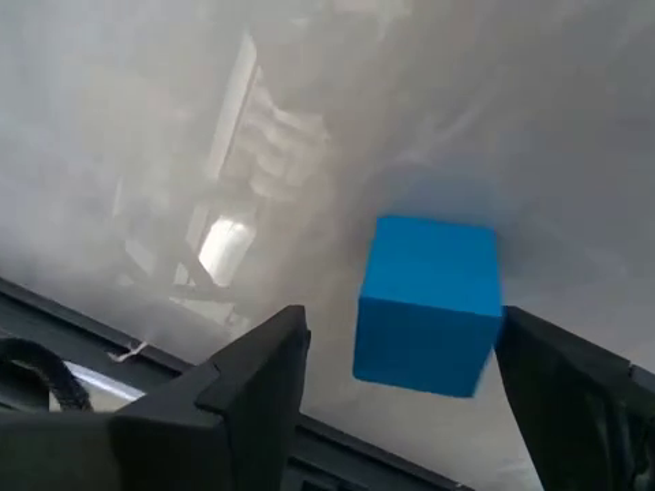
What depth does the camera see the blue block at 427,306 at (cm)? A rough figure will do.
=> 9 centimetres
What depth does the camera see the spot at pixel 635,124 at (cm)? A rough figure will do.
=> 9 centimetres
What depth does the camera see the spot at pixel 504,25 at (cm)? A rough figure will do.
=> 8 centimetres
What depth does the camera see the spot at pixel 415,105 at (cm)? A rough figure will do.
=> 9 centimetres
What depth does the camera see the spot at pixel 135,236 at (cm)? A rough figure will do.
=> 14 centimetres
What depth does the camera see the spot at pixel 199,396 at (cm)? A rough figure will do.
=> 6 centimetres
